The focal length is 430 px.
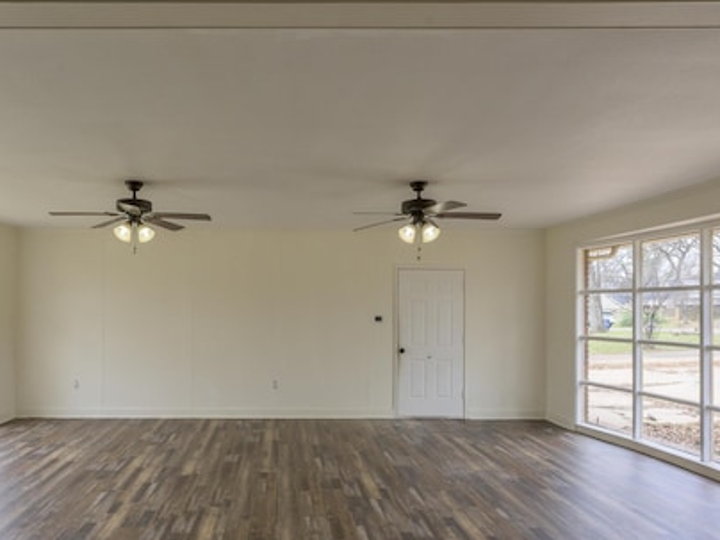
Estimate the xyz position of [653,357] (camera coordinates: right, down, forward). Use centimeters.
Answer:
(328, 106, 563)

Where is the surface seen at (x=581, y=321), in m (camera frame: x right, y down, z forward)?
(2.90, 0.76, 6.49)

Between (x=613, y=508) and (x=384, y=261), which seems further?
(x=384, y=261)

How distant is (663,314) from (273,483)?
473 cm

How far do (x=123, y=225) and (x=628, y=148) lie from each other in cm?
408

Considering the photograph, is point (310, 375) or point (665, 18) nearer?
point (665, 18)

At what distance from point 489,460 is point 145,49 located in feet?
15.8

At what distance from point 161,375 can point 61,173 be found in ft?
11.4

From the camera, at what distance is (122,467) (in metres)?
3.82

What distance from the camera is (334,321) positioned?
643cm

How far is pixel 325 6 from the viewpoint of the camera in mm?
1359

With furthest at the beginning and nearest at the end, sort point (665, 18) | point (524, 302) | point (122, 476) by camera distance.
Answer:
point (524, 302)
point (122, 476)
point (665, 18)

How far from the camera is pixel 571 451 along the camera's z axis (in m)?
5.30

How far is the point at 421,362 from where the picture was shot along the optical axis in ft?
21.8

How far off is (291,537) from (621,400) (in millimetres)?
4825

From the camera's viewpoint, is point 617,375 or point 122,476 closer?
point 122,476

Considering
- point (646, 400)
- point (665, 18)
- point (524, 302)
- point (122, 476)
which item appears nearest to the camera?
point (665, 18)

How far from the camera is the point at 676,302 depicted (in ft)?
17.8

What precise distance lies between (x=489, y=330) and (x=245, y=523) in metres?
4.91

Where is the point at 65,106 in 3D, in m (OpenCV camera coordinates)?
(-1.66, -0.92, 2.23)

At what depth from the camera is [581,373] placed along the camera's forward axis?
6.41 meters

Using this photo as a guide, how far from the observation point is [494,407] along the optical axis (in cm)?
682

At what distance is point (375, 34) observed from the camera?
1888mm
